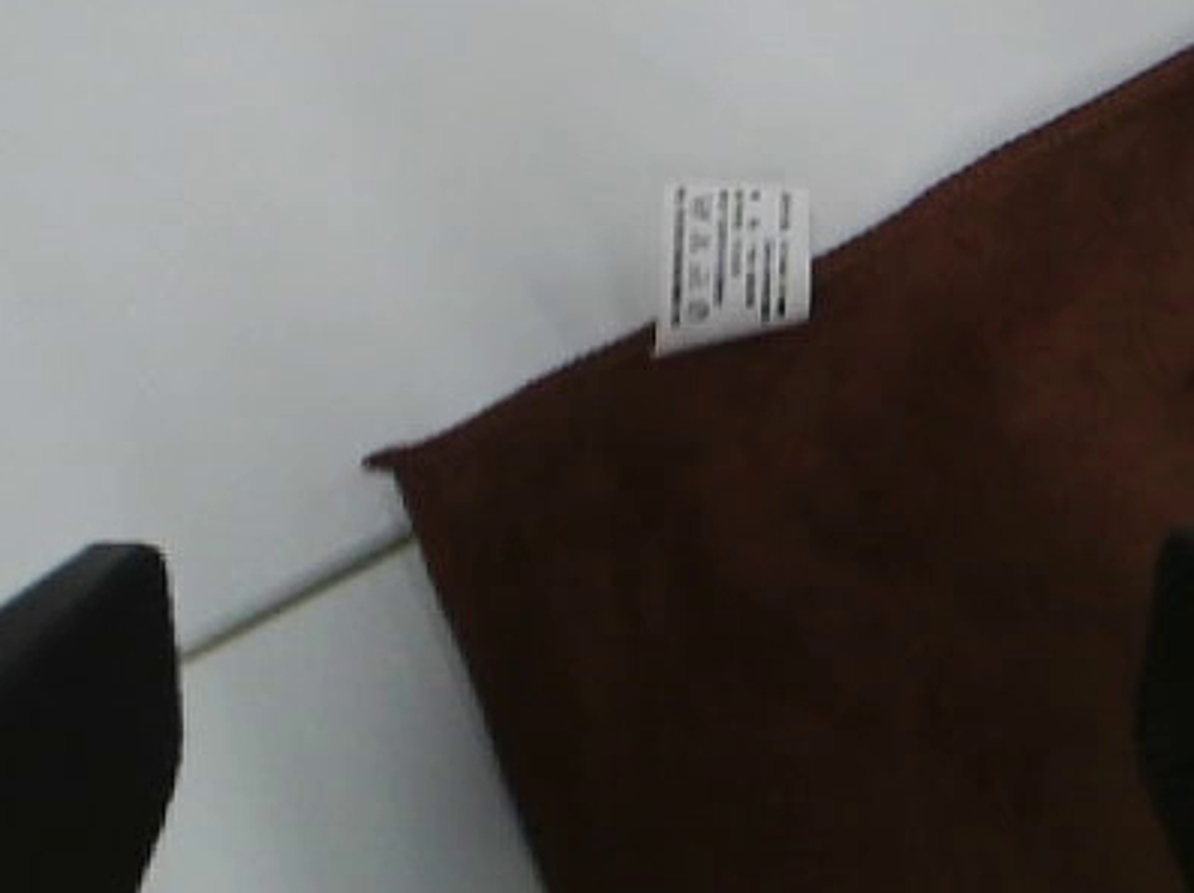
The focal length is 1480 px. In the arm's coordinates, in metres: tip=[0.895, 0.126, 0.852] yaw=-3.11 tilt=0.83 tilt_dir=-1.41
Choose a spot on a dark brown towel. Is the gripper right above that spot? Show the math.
Dark brown towel: at (795, 599)
Going straight down, the gripper lands at: (750, 811)
Gap right in the image ≈ 0.008 m
Gap up in the image ≈ 0.033 m
Image right, in the arm's axes = (cos(yaw), sin(yaw)) = (cos(-3.11), sin(-3.11)) = (-1.000, -0.032)
Image up, in the arm's axes = (-sin(yaw), cos(yaw)) = (0.032, -1.000)
Move = gap right * image right + gap up * image up = 0.008 * (-1.000, -0.032) + 0.033 * (0.032, -1.000) = (-0.007, -0.033) m
Target = tip + move = (0.895, 0.126) + (-0.007, -0.033) = (0.888, 0.093) m
Distance to move = sqrt((-0.007)^2 + (-0.033)^2) = 0.034 m
Lined up (within 0.02 m)? 0.034 >= 0.02, so no
